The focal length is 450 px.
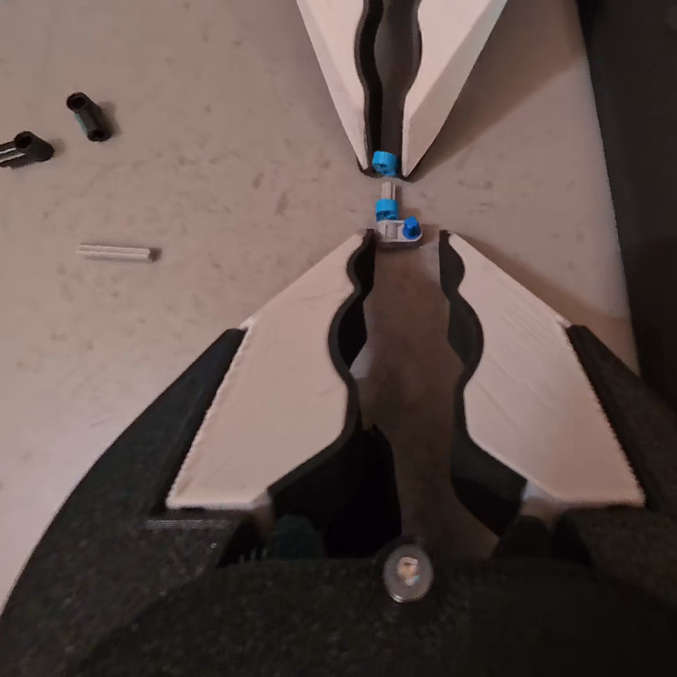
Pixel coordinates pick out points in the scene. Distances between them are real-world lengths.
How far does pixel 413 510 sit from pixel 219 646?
3.86 inches

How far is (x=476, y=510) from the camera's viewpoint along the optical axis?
78mm

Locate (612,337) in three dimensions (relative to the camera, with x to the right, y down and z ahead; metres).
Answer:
(0.091, 0.000, 0.138)

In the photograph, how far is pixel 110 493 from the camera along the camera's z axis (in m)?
0.073

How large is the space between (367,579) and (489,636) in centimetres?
1.4

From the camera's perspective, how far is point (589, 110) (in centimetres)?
14.6

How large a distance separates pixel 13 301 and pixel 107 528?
12.9 centimetres

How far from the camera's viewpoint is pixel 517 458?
6.8 centimetres

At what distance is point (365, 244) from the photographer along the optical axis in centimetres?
12.4

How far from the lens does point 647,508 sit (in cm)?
6.0

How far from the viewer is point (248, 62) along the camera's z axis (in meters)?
0.167

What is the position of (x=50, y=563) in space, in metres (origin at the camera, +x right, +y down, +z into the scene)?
(-0.034, 0.027, 0.067)

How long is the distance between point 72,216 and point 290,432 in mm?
136

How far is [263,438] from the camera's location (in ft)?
0.252

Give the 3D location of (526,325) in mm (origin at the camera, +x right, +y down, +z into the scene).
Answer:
(40, -3, 90)

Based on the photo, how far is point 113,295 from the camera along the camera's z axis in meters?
0.163
